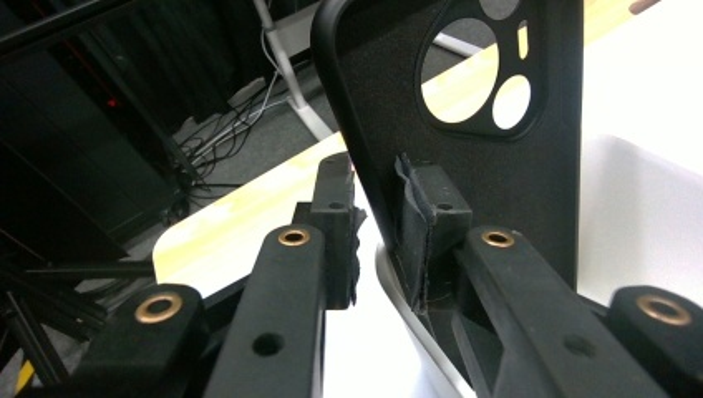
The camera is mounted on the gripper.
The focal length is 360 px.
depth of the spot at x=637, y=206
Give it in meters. 0.115 meters
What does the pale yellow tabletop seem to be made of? Wood or a wood-look laminate
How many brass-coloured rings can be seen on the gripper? There are four brass-coloured rings.
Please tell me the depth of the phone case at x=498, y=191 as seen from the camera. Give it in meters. 0.118 meters
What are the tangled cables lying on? The tangled cables are lying on the grey floor.
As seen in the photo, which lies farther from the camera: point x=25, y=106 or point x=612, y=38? point x=25, y=106
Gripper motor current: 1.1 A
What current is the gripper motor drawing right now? 1.1 A
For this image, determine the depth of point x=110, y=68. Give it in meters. 1.033 meters
